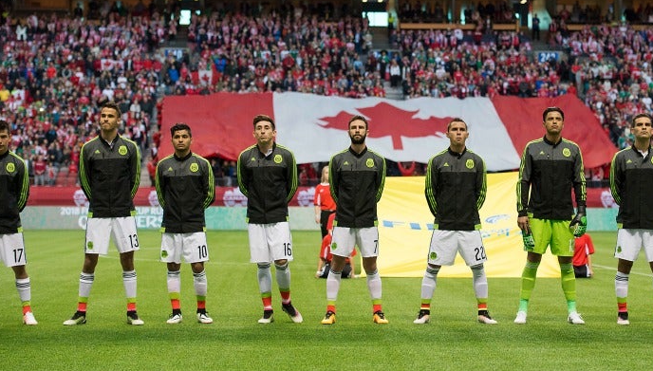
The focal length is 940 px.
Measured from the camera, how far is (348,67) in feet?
156

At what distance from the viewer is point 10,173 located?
450 inches

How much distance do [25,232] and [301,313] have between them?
2319cm

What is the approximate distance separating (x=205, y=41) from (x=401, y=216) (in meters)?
32.6

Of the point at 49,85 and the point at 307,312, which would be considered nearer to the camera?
the point at 307,312

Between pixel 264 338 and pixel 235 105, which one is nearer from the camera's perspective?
pixel 264 338

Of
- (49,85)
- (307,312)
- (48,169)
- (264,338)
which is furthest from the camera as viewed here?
(49,85)

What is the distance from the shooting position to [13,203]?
37.4 ft

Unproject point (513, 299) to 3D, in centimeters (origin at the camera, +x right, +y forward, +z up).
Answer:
(285, 1422, -173)

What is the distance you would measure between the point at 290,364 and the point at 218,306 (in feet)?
15.3

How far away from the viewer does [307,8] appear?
56.0 m

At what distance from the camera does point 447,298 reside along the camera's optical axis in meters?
14.3

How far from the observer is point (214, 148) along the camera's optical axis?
38.1 meters

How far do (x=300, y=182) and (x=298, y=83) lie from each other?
34.0ft

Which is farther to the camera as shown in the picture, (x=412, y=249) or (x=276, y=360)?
(x=412, y=249)

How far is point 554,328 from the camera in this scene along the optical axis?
35.7ft

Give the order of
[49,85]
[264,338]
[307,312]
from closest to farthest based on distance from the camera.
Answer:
[264,338], [307,312], [49,85]

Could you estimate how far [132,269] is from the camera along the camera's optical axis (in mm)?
11591

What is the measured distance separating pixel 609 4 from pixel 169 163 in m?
54.5

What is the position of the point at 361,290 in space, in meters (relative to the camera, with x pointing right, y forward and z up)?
(0.57, 15.37, -1.73)

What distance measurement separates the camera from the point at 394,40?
5265 cm

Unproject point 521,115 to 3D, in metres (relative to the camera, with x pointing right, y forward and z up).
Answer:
(8.76, 42.04, 3.16)

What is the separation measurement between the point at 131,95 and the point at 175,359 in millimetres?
36184
